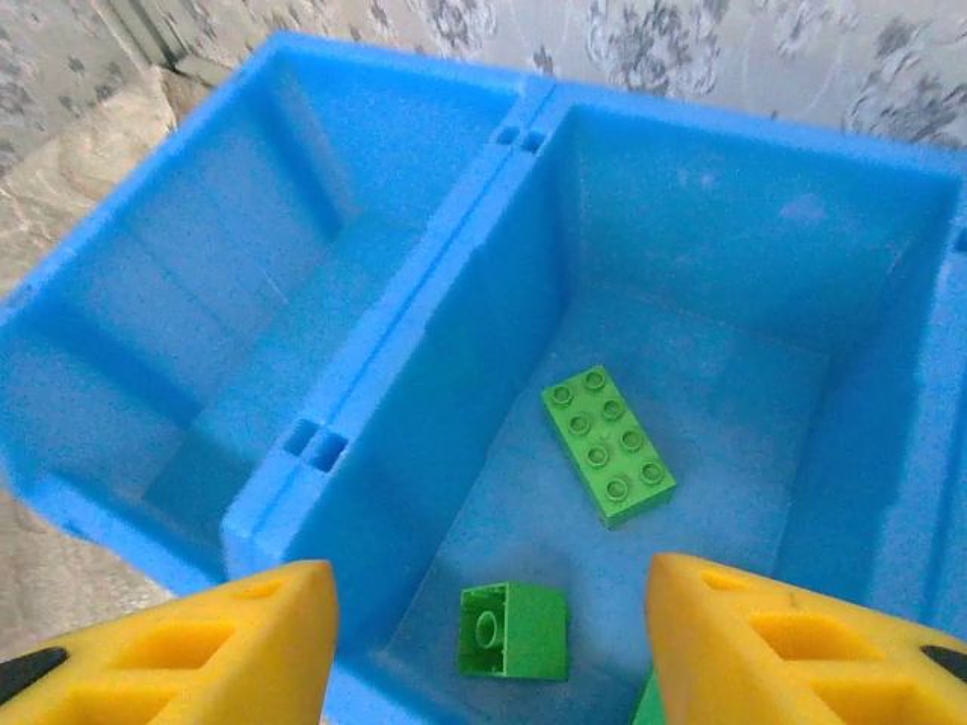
<question>Would you mind estimating how wide the flat green lego near 608,446 is? No need to be exact.</question>
<answer>roughly 33 mm</answer>
<question>How much jaw opening does the small green lego near 514,630 require? No need to be exact.</question>
<answer>roughly 42 mm</answer>
<question>What would the flat green lego near 608,446 measure tip to tip? No need to be exact.</question>
<answer>roughly 65 mm</answer>
<question>Depth to the blue containers, please. No need to be exact.</question>
<answer>roughly 193 mm</answer>
